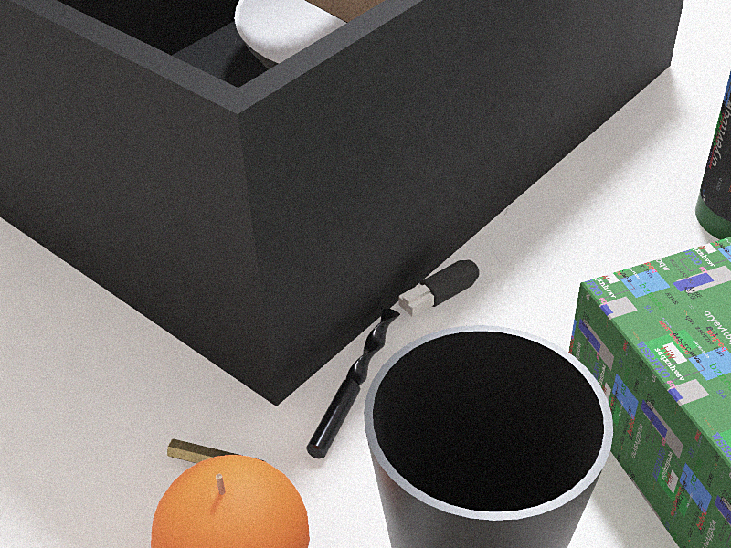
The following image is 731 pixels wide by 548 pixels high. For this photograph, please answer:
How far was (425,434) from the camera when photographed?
0.392 metres

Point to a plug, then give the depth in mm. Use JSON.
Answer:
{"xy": [439, 287], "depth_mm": 527}

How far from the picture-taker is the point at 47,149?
50.2 centimetres

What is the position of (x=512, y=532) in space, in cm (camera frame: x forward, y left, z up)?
(31.6, -4.6, -8.2)

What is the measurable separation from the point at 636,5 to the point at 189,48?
0.319m

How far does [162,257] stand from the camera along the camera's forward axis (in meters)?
0.481

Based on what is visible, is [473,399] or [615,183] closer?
[473,399]

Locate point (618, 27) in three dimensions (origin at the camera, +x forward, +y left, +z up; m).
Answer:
(0.607, -0.154, 0.150)

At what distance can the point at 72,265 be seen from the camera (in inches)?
22.23

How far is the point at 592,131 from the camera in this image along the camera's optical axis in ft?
2.126

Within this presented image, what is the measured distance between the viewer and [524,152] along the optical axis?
0.582 meters

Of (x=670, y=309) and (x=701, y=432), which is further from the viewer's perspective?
(x=670, y=309)

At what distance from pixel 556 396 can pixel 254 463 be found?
12.3 cm

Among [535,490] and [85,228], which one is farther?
[85,228]

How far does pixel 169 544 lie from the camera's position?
0.378m

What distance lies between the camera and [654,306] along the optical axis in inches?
17.02

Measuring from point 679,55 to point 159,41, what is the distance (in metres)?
0.372

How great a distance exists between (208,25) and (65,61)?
31.8 centimetres
